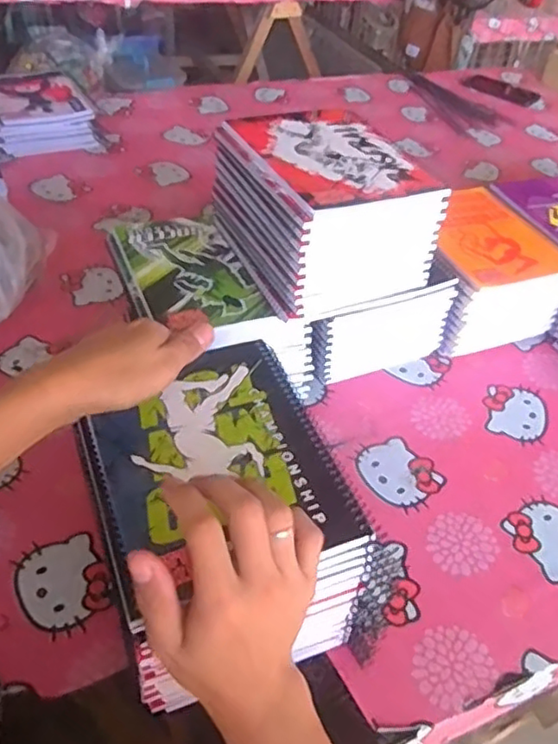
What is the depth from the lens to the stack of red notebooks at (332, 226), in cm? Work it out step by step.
Opposite edges: (213, 205), (448, 205)
Real size parallel to the image plane ~ 24.1 cm
Size in the image = 448 - 213 = 235 px
Focal length ~ 640 px
Depth = focal length * real size / size in the image = 640 * 24.1 / 235 = 65.6 cm
